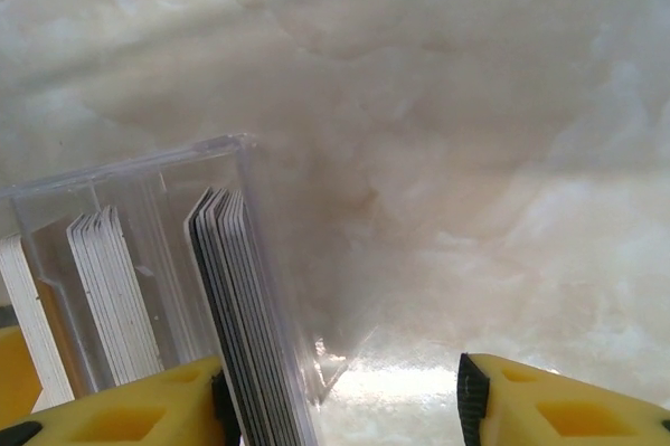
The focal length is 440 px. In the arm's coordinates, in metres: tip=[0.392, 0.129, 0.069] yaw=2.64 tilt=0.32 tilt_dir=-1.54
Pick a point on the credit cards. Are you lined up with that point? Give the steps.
Credit cards: at (233, 294)
Going straight down, the gripper lands at: (380, 281)
Error right in the image ≈ -0.017 m
Error up in the image ≈ 0.024 m (measured parallel to the ground, though from here the point appears below the landing spot)
Image right, in the arm's axes = (cos(yaw), sin(yaw)) = (cos(2.64), sin(2.64)) = (-0.877, 0.481)
Image up, in the arm's axes = (-sin(yaw), cos(yaw)) = (-0.481, -0.877)
Move = error right × image right + error up × image up = -0.017 × (-0.877, 0.481) + 0.024 × (-0.481, -0.877) = (0.003, -0.029) m
Target = tip + move = (0.392, 0.129) + (0.003, -0.029) = (0.395, 0.100) m
Distance to move = √(0.003² + (-0.029)²) = 0.029 m
Lined up (within 0.02 m)? 0.029 ≥ 0.02, so no
